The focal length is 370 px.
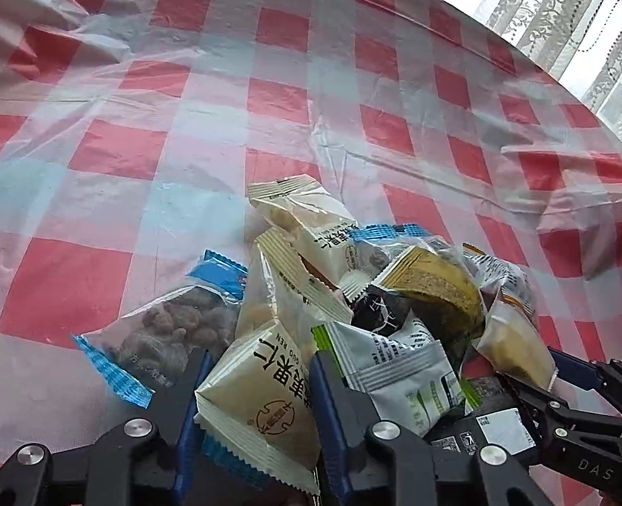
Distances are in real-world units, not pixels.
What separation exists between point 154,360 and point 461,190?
32.7 centimetres

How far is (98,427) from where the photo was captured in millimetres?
112

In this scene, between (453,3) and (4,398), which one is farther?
(453,3)

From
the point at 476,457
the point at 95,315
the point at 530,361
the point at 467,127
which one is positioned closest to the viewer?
the point at 476,457

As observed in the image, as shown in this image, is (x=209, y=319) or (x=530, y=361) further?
(x=530, y=361)

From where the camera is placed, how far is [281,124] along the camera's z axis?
0.29m

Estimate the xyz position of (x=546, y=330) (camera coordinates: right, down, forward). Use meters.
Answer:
(0.211, 0.064, 0.270)

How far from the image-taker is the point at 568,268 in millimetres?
353

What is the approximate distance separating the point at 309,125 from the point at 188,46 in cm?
15.0

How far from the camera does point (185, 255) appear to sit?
6.98 inches

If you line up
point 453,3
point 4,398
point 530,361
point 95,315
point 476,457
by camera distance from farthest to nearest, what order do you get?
point 453,3 → point 530,361 → point 95,315 → point 4,398 → point 476,457

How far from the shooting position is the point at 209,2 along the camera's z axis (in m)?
0.32

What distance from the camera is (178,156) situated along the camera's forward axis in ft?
0.73

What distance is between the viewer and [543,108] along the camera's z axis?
0.43 metres

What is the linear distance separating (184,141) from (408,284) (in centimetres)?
17.5

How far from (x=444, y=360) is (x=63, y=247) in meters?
0.18

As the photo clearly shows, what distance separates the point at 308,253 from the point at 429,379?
0.09m

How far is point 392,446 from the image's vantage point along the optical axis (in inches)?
2.80

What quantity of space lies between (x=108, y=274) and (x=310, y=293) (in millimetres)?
95

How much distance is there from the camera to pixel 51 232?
152 mm

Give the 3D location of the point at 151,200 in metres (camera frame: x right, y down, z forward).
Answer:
(-0.089, -0.030, 0.191)

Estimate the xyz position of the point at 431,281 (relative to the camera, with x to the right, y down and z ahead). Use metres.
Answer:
(0.057, 0.013, 0.167)

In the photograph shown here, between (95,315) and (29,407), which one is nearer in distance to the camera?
(29,407)
